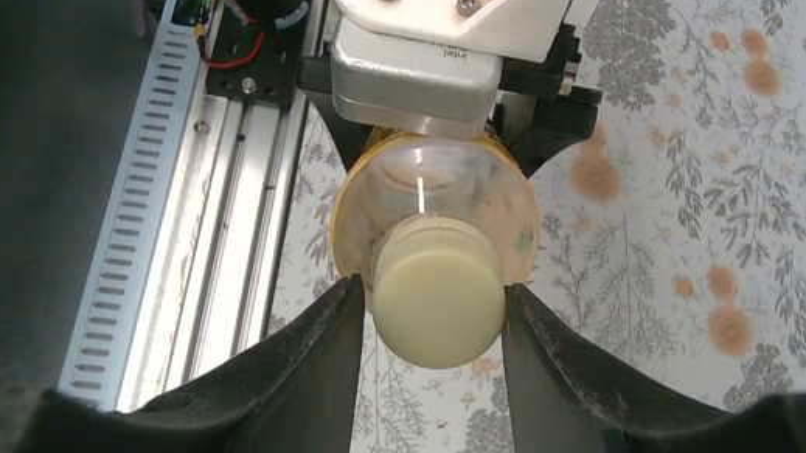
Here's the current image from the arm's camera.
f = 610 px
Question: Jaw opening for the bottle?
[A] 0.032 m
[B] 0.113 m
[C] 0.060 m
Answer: C

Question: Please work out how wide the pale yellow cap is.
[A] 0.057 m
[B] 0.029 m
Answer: B

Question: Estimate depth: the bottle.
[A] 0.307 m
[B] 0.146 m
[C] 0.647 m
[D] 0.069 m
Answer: B

